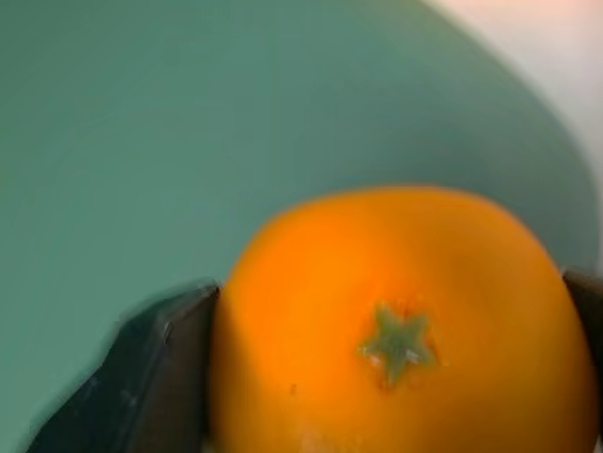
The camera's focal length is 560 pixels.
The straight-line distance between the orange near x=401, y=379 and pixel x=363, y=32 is 13.9cm.
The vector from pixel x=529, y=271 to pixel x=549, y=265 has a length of 0.7cm.
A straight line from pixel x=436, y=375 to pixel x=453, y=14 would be 14.8cm long.
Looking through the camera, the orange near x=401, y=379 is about 7.2cm away.
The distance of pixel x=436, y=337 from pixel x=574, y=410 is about 2.3cm.
